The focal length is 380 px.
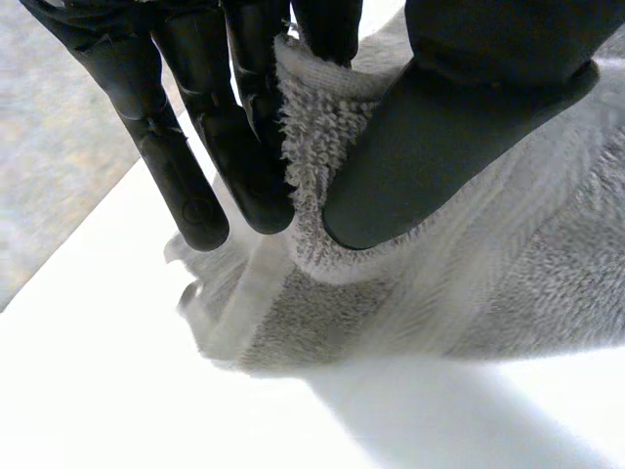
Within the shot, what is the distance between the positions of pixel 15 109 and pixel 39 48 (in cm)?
8.5

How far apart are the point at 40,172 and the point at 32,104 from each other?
0.300ft

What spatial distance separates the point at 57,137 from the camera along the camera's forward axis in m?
0.53

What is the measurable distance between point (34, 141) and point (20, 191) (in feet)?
0.24

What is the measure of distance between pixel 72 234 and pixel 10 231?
0.254 feet

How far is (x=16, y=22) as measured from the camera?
468mm

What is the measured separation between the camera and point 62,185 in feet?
1.82

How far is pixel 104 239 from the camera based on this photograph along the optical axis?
0.50 metres

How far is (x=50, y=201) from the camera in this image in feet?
1.81

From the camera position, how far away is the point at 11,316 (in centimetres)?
51.7

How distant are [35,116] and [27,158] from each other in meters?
0.06

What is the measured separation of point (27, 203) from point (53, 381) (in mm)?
283

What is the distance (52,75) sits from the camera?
0.50 metres

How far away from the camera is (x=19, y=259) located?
0.56 metres

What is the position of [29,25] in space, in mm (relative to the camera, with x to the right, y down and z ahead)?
(-354, -264, 475)

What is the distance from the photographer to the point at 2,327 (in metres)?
0.52

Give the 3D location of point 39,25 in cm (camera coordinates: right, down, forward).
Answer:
(-34.6, -26.8, 48.1)

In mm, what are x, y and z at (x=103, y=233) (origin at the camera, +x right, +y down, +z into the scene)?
(-285, -6, 517)
